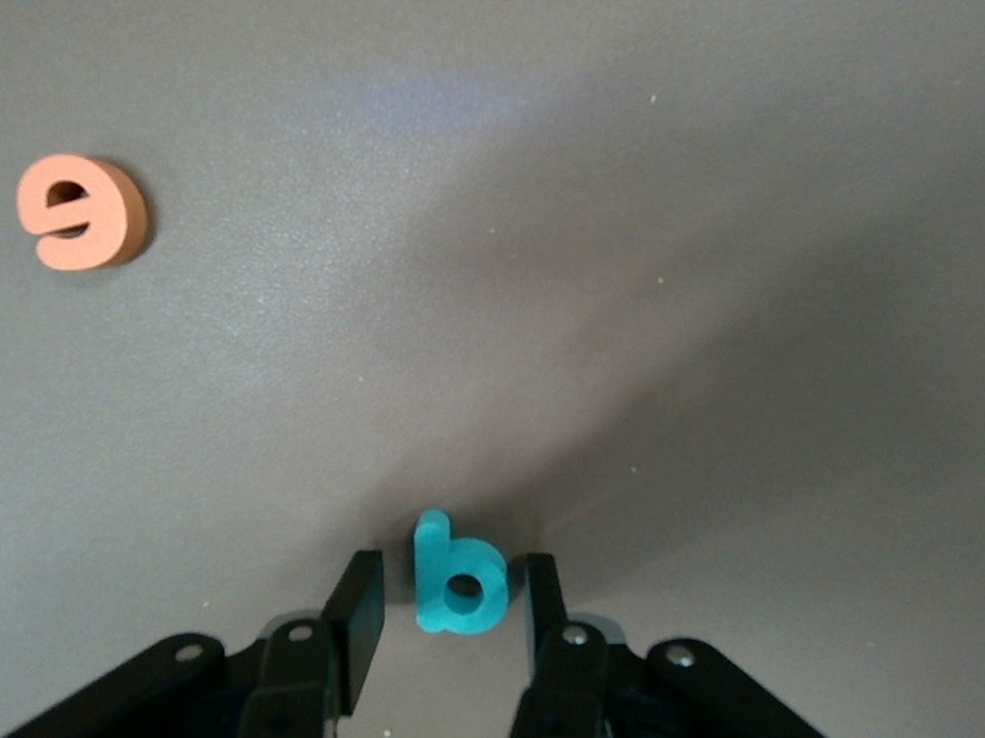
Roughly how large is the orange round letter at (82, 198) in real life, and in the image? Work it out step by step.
Physical size ≈ 2.5 cm
Endpoints: (82, 157), (82, 269)
Size in the image = 269 − 157 = 112 px
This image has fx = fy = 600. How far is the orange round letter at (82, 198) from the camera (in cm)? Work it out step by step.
Distance = focal length × physical size ÷ size in the image = 600 × 2.5 ÷ 112 = 13.4 cm
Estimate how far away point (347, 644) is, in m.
0.125
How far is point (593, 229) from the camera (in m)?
0.142
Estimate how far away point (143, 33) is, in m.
0.136
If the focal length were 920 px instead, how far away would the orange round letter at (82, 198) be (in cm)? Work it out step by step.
Distance = focal length × physical size ÷ size in the image = 920 × 2.5 ÷ 112 = 20.5 cm
